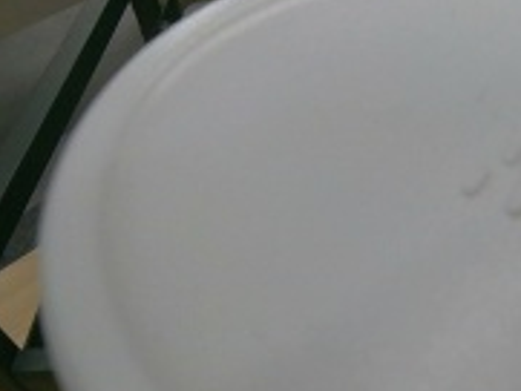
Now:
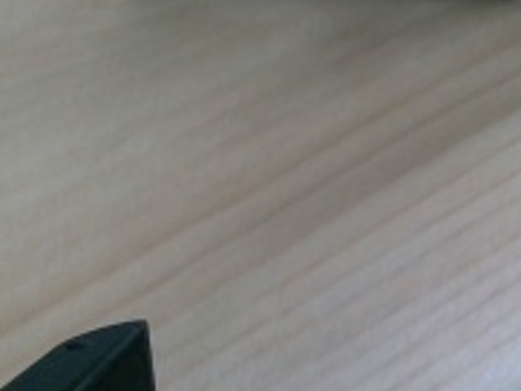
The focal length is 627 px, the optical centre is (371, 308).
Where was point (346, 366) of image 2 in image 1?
out of view
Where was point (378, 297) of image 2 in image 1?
out of view
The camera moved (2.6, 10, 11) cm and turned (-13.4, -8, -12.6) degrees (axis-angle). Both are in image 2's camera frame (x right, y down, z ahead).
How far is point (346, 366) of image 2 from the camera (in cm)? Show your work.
In image 1: out of view, so can't triangulate
Depth ≈ 17.5 cm
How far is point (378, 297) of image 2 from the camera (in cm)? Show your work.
In image 1: out of view, so can't triangulate
Depth ≈ 18.2 cm
